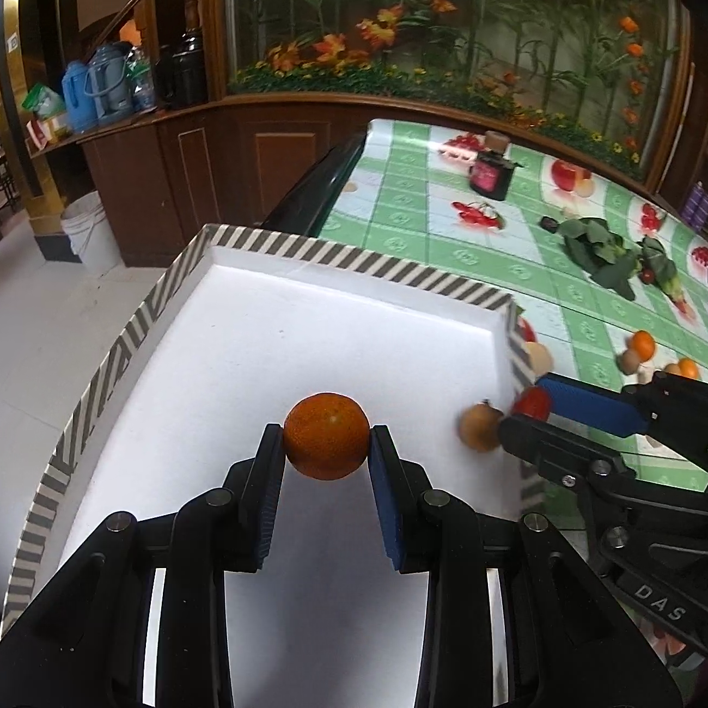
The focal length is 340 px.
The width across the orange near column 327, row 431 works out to 3.0 cm.
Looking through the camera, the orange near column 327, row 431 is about 11.0 cm away.
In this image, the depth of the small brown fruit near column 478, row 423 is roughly 16.3 cm.
